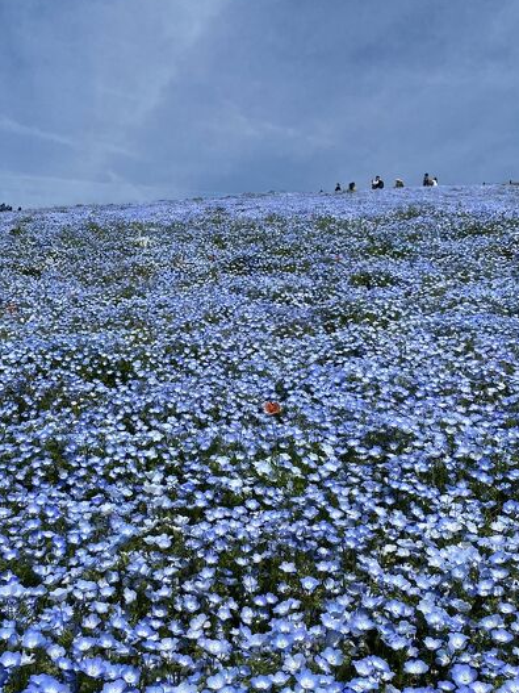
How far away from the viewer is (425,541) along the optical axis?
5.12 m

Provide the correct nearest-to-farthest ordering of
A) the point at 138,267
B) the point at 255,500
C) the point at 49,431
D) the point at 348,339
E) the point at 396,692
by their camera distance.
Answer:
the point at 396,692
the point at 255,500
the point at 49,431
the point at 348,339
the point at 138,267

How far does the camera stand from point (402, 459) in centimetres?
632

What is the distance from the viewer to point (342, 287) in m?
12.9

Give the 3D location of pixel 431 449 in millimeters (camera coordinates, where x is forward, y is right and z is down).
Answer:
(6493, 1645, 989)

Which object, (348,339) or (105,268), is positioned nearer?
(348,339)

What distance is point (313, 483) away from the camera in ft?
20.0

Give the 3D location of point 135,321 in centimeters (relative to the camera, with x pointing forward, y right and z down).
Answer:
(1068, -206, -42)

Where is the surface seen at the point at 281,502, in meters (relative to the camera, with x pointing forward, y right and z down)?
(5.64, 0.18, 1.34)

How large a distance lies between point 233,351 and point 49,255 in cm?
901

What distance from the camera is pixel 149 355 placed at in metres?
9.15

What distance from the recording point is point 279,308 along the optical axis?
11548mm

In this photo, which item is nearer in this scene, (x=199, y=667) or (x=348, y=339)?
(x=199, y=667)

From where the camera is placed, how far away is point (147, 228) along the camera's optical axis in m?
20.1

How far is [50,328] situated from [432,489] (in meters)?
6.85

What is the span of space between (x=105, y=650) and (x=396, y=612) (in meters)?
1.86

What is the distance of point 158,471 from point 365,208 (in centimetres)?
1878

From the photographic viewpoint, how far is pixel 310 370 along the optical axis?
28.5 feet

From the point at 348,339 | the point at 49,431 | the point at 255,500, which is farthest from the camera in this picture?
the point at 348,339

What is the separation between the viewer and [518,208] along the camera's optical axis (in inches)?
870

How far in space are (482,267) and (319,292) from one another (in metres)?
3.96

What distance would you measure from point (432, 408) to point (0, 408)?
16.4 ft

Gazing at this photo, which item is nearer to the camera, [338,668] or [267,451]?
[338,668]
